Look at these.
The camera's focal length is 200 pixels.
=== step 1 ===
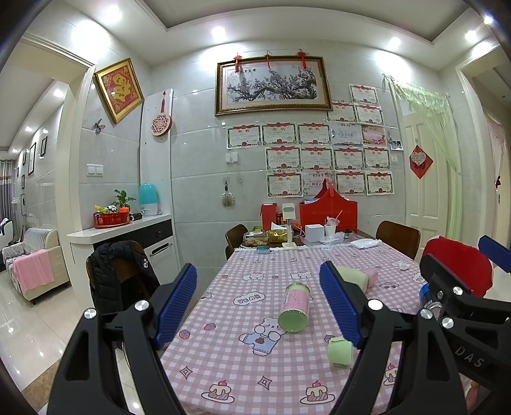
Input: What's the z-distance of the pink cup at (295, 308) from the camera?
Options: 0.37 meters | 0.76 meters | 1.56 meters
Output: 0.37 meters
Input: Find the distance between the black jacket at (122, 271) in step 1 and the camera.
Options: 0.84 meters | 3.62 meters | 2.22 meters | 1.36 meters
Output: 0.84 meters
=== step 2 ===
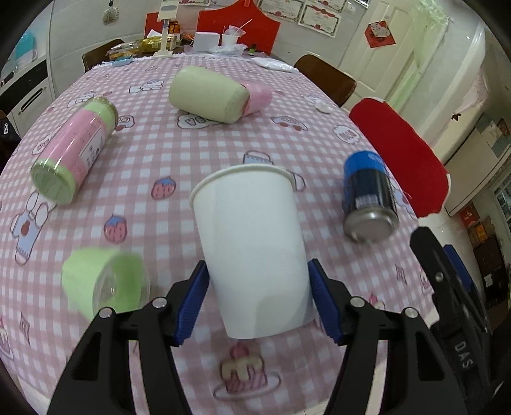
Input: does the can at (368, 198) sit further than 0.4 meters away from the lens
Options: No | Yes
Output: No
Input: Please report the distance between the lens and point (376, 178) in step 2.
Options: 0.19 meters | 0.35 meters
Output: 0.19 meters
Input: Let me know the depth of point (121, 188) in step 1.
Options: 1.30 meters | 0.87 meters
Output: 1.30 meters
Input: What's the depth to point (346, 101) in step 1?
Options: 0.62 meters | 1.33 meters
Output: 1.33 meters
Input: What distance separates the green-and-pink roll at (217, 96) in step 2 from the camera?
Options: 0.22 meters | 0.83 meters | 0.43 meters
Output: 0.22 meters
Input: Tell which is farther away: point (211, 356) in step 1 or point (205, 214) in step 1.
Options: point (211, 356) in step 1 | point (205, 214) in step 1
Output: point (205, 214) in step 1
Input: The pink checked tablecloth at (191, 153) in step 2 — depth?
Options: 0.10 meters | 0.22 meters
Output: 0.22 meters
